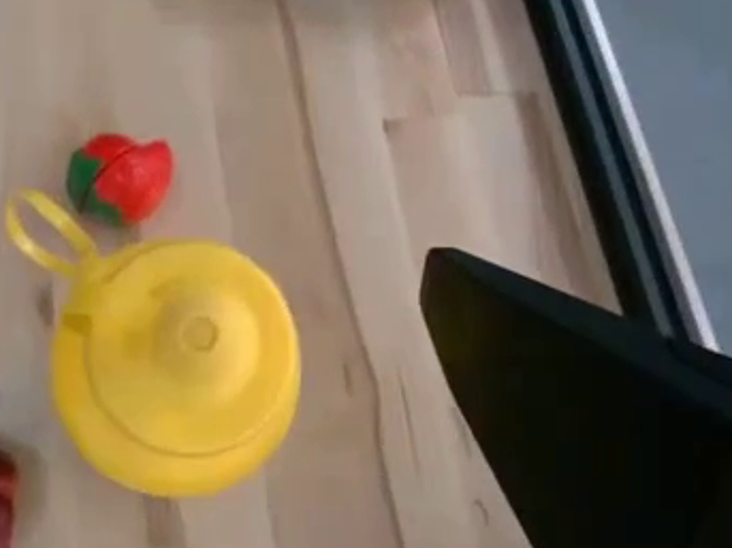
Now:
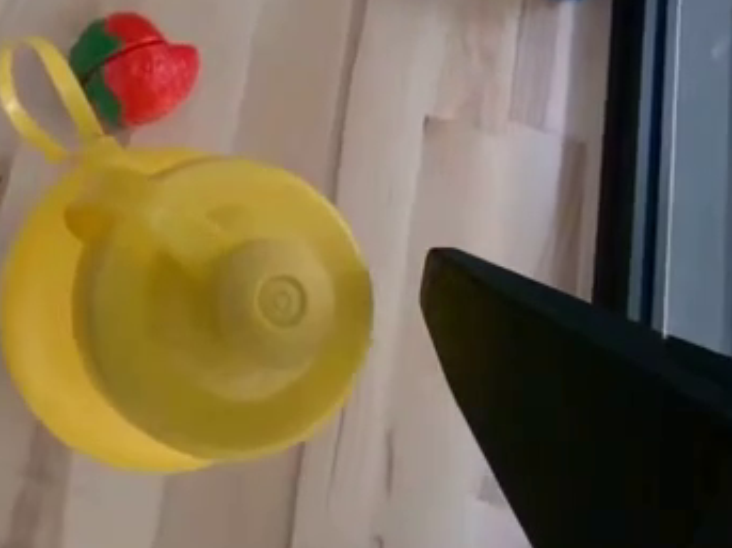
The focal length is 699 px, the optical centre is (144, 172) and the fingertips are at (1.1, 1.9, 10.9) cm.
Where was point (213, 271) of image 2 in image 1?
[154, 330]
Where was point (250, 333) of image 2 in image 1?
[186, 362]
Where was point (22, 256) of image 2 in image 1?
[59, 362]
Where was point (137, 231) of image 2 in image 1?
[106, 321]
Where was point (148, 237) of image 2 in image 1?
[115, 323]
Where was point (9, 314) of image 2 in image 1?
[66, 407]
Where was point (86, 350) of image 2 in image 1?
[105, 413]
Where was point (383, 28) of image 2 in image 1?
[319, 62]
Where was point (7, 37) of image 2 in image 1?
[11, 191]
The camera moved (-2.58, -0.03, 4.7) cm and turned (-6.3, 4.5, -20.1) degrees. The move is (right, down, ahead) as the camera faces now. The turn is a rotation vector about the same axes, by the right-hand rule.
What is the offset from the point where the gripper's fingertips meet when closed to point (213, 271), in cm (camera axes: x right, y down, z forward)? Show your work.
In image 1: (154, 330)
Lens distortion: small
Without the rotation = (154, 330) rotated by (6.3, -4.5, 20.1) degrees = (59, 237)
Disparity in x = 59 - 213 = -154 px
Pixels from centre = 59 - 144 = -85 px
Depth = (focal length × move right - pixels from centre × move ahead) / disparity = (699 × (-2.58) - (-85) × 4.7) / (-154) = (-1803.42 - (-399.5)) / (-154) = -1403.92 / (-154) = 9.1 cm
Right of the camera = (x - centre x) × depth / focal length = (213 - 144) × 9.1 / 699 = 0.9 cm
Down from the camera = (y - centre y) × depth / focal length = (271 - 172) × 9.1 / 699 = 1.3 cm
Offset = (right, down, depth) - fingertips = (0.9, 1.3, 9.1) - (1.1, 1.9, 10.9) = (-0.2, -0.6, -1.8) cm
Between the fingers? maybe
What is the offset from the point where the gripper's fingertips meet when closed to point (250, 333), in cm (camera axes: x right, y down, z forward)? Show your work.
In image 1: (186, 362)
Lens distortion: small
Without the rotation = (186, 362) rotated by (6.3, -4.5, 20.1) degrees = (79, 277)
Disparity in x = 79 - 250 = -171 px
Pixels from centre = 79 - 144 = -65 px
Depth = (focal length × move right - pixels from centre × move ahead) / disparity = (699 × (-2.58) - (-65) × 4.7) / (-171) = (-1803.42 - (-305.5)) / (-171) = -1497.92 / (-171) = 8.8 cm
Right of the camera = (x - centre x) × depth / focal length = (250 - 144) × 8.8 / 699 = 1.3 cm
Down from the camera = (y - centre y) × depth / focal length = (333 - 172) × 8.8 / 699 = 2.0 cm
Offset = (right, down, depth) - fingertips = (1.3, 2.0, 8.8) - (1.1, 1.9, 10.9) = (0.2, 0.1, -2.1) cm
Between the fingers? yes
